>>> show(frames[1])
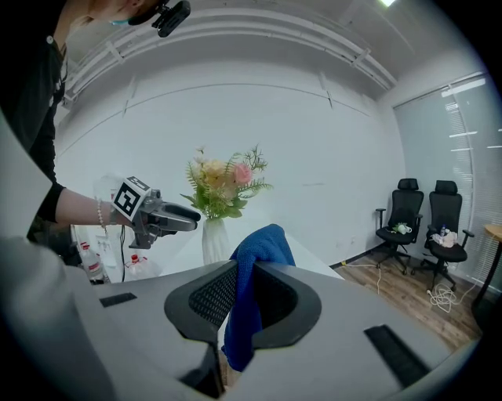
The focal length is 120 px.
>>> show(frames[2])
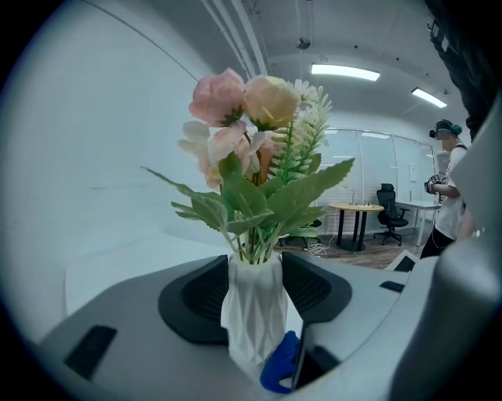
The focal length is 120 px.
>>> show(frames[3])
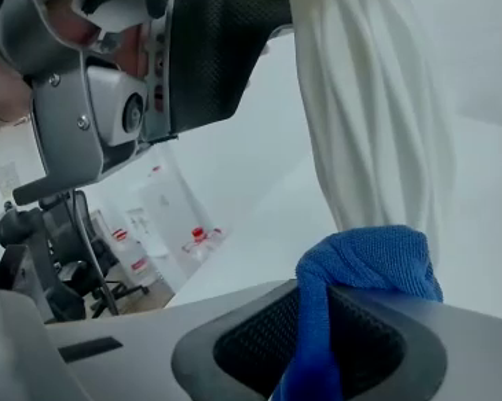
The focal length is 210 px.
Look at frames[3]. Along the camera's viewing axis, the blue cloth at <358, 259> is 0.090 m out.
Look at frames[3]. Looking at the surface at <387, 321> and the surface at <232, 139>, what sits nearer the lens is the surface at <387, 321>.
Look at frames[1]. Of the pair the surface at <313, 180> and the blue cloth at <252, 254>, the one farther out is the surface at <313, 180>.
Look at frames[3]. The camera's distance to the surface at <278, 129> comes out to 0.886 m.
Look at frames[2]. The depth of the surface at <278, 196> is 0.065 m.
